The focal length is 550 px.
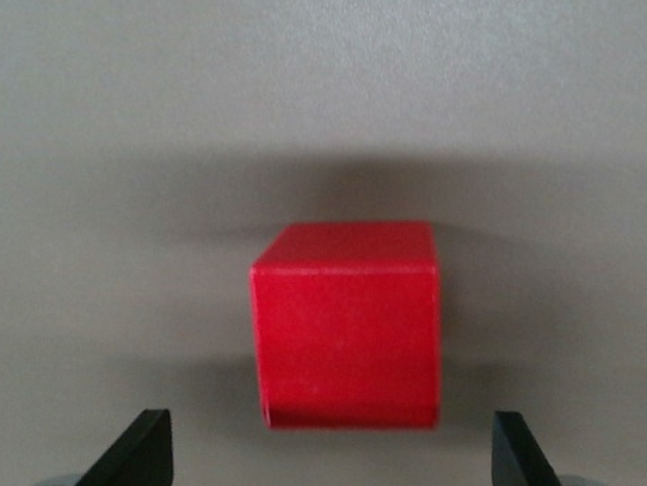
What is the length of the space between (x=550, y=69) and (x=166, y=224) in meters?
0.14

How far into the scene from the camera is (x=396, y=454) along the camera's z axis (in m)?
0.21

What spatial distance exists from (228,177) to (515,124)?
0.319ft

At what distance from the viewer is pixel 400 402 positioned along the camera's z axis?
147mm

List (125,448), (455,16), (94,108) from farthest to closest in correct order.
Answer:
(94,108), (455,16), (125,448)

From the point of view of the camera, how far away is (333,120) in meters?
0.18

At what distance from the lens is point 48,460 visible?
8.90 inches

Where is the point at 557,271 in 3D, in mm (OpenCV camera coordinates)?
(80, 10, 181)

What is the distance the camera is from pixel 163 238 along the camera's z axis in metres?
0.20

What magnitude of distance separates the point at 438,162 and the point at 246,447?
0.13m

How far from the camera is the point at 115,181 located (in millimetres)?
192

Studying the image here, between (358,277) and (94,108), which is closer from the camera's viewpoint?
(358,277)

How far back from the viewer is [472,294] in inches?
7.36

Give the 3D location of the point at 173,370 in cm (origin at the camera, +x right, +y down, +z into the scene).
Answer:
(-5.5, 4.7, 20.9)

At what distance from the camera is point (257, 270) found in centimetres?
14.3

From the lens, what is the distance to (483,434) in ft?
0.66

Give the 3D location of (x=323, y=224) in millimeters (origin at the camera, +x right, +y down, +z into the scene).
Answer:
(0, -7, 185)

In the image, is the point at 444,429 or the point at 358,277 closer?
the point at 358,277

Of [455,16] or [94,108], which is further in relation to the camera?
[94,108]

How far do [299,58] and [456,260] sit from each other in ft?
0.28

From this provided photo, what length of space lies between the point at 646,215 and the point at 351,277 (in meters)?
0.11

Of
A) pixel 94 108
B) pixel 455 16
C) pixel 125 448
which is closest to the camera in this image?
pixel 125 448

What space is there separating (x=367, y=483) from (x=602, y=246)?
4.91 inches
